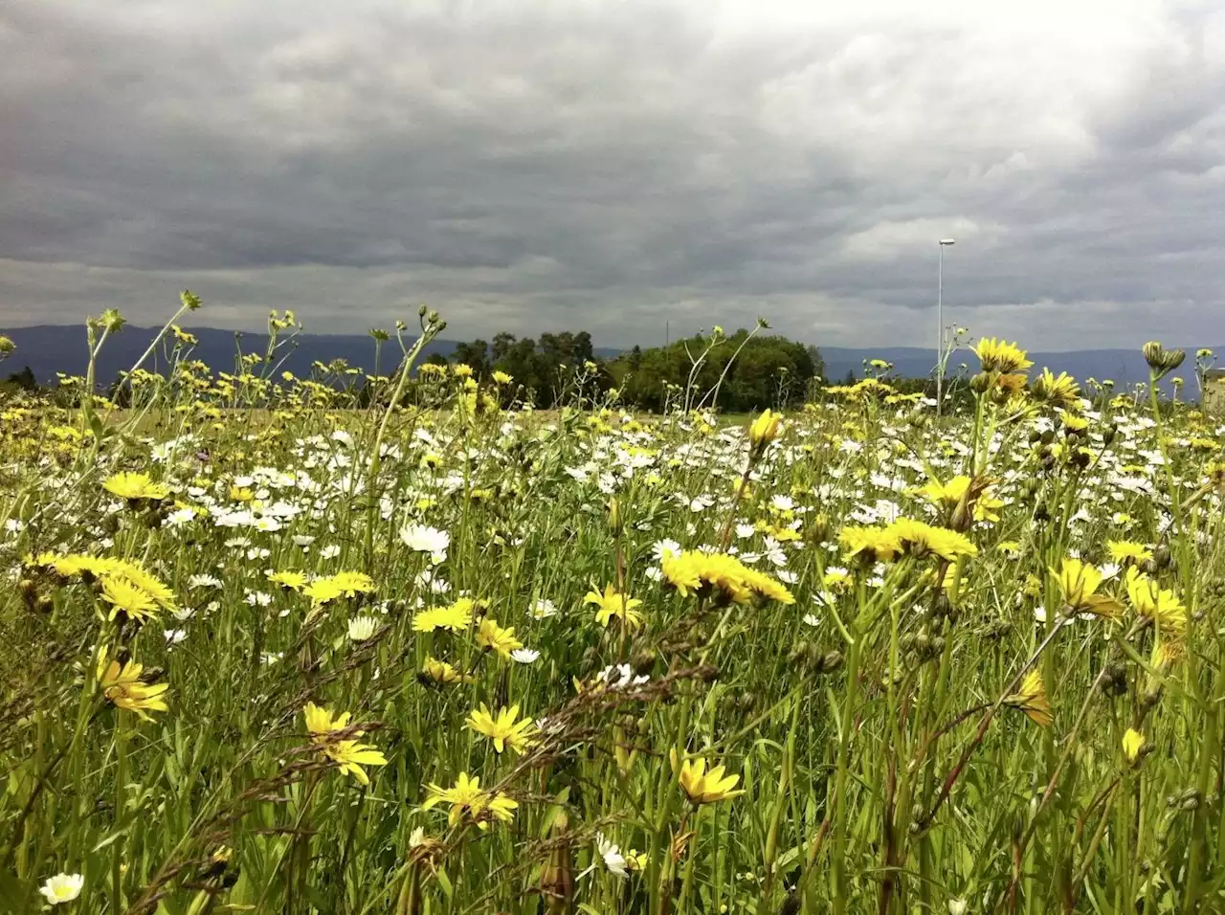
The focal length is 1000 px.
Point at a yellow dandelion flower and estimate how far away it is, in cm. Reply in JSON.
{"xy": [471, 802], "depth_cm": 39.6}
